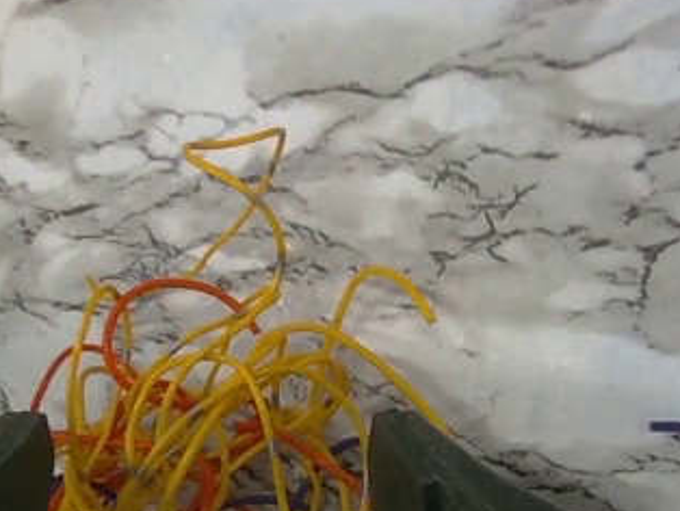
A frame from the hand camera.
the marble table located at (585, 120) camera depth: 18 centimeters.
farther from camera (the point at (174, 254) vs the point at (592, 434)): The point at (174, 254).
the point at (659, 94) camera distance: 18 centimeters.
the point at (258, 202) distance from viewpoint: 21 centimeters.
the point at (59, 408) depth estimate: 22 centimeters.
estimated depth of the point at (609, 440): 17 centimeters.
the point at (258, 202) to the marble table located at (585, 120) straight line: 8 centimeters.
